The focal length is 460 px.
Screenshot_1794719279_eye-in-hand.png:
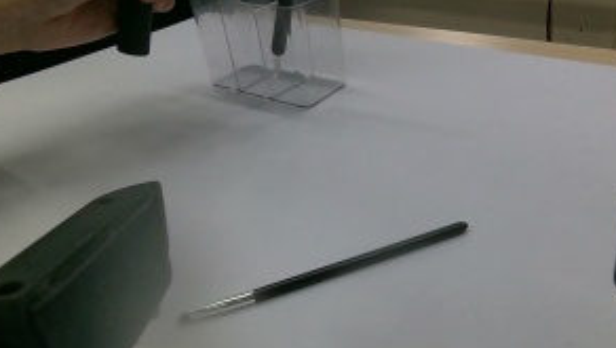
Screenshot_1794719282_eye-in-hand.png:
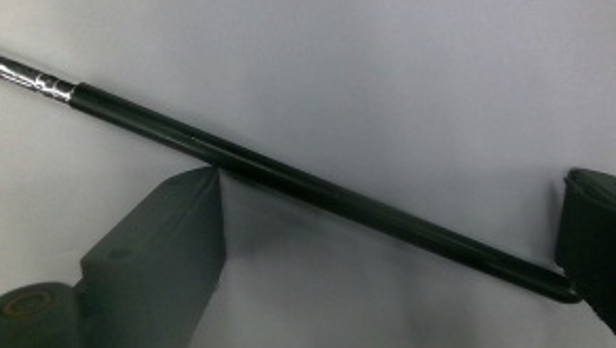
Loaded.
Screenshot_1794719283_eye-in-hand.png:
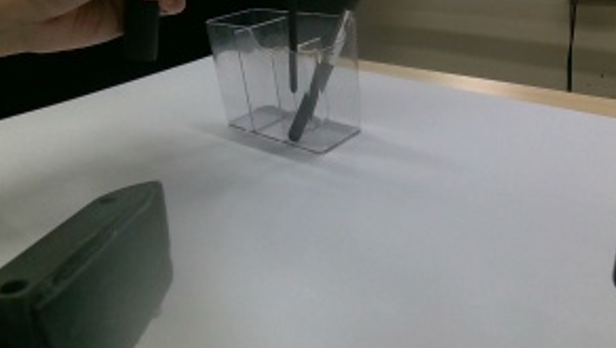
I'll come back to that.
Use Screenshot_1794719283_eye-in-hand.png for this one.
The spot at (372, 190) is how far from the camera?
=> It's 322 mm away.
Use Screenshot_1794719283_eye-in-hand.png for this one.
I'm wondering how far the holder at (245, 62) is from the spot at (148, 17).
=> Estimated: 84 mm.
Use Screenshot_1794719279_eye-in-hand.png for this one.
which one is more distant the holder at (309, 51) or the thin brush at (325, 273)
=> The holder is deeper.
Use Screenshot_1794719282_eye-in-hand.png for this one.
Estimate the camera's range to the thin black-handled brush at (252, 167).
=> It's 97 mm away.
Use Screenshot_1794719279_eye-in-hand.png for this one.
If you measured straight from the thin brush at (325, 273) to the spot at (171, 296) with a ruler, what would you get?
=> The distance is about 76 mm.
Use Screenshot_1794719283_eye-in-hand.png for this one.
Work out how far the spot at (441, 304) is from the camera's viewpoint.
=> 222 mm or so.
